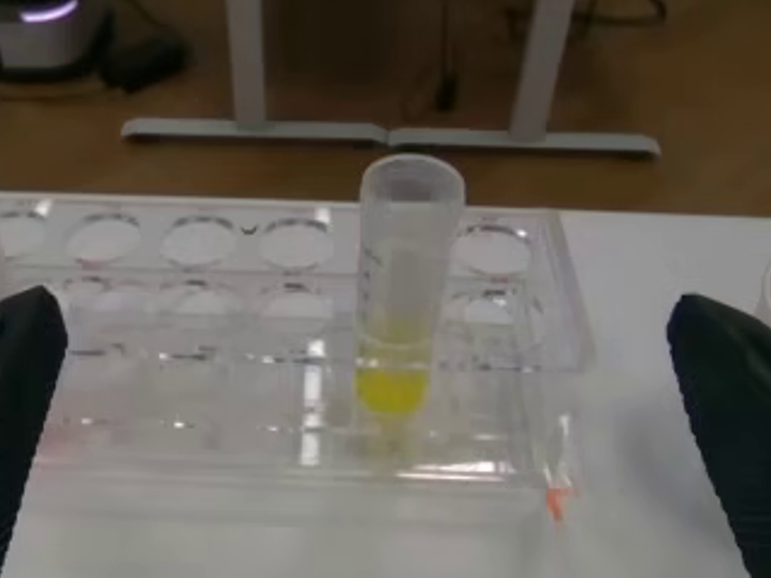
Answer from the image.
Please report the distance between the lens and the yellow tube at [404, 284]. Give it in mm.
approx. 238 mm
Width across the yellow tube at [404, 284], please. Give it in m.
approx. 0.026 m
